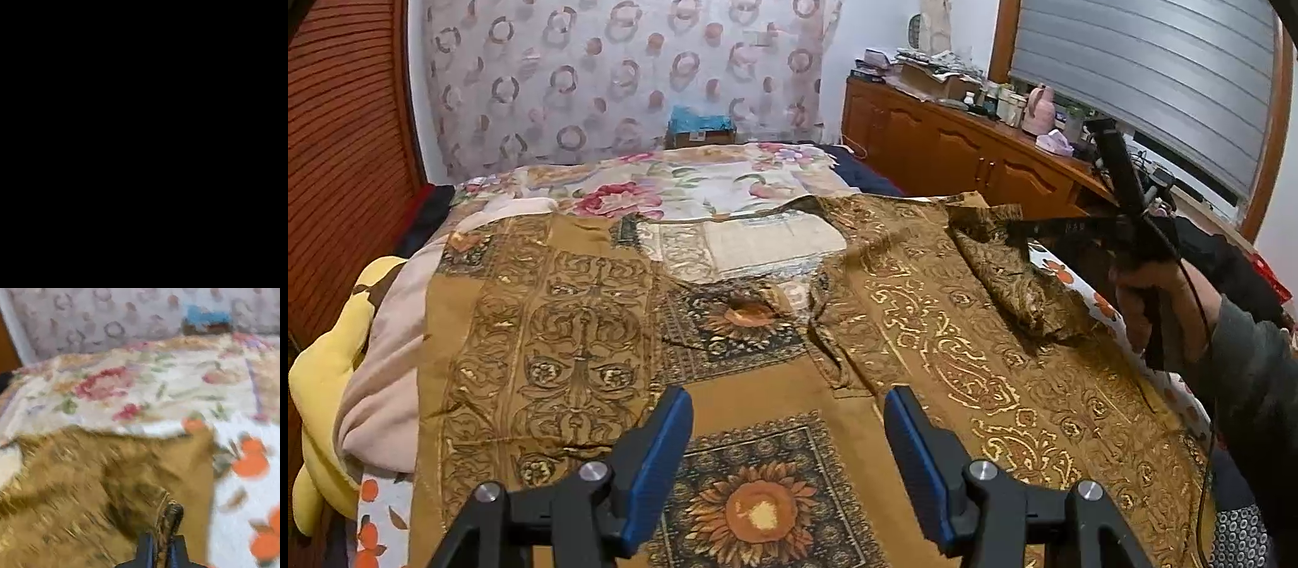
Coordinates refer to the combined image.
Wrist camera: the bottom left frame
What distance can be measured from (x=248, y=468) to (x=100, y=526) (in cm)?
11.5

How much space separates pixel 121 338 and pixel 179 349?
37.81 inches

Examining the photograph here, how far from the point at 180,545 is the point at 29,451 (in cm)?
21.2

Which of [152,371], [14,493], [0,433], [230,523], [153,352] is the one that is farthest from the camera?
[153,352]

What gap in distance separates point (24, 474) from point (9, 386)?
1.18 m

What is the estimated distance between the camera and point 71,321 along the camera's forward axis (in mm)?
1963

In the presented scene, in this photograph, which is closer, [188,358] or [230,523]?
[230,523]

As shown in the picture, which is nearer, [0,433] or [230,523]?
[230,523]

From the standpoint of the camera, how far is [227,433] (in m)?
0.22

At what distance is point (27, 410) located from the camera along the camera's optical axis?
103.7cm

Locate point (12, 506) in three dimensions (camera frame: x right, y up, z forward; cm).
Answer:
(-10.9, -6.2, 20.2)

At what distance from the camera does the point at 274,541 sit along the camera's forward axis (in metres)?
0.13

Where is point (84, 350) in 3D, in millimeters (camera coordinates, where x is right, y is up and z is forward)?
(-453, 642, 2100)

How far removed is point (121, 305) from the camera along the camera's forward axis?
183.9 cm

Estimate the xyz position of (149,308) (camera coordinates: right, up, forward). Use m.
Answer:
(0.059, 0.880, 1.821)

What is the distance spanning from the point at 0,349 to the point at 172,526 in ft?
7.50

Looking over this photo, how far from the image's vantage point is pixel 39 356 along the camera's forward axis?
2197mm

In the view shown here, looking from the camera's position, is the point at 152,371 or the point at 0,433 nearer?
the point at 0,433

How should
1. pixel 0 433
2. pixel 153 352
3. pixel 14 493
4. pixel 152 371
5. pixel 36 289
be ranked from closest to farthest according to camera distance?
1. pixel 14 493
2. pixel 0 433
3. pixel 152 371
4. pixel 153 352
5. pixel 36 289

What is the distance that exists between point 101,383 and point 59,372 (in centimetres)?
33.0

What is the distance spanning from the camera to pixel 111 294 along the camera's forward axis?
70.71 inches

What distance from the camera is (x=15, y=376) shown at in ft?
4.36

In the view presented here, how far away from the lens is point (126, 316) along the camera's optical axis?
6.170ft
